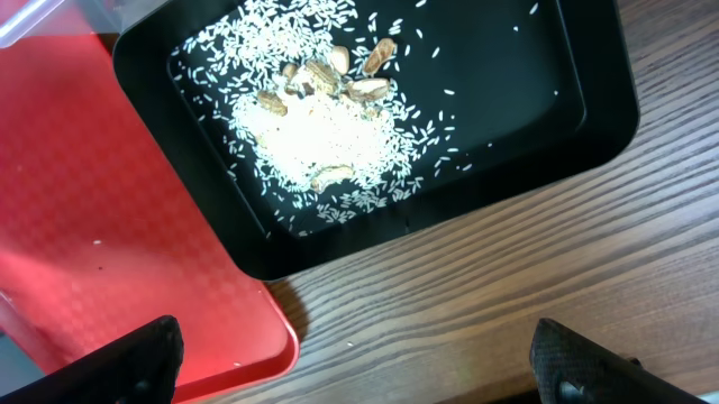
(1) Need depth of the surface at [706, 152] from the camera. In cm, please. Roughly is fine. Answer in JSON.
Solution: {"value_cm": 23}
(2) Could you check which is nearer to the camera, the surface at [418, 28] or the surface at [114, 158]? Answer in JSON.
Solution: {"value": "surface at [418, 28]"}
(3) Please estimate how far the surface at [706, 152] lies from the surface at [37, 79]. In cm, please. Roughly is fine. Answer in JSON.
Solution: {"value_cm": 48}
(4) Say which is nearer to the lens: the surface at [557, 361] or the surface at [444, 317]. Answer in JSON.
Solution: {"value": "surface at [557, 361]"}
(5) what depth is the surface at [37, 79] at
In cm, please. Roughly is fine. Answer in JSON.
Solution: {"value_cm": 28}
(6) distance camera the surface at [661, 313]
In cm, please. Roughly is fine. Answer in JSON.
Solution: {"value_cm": 28}
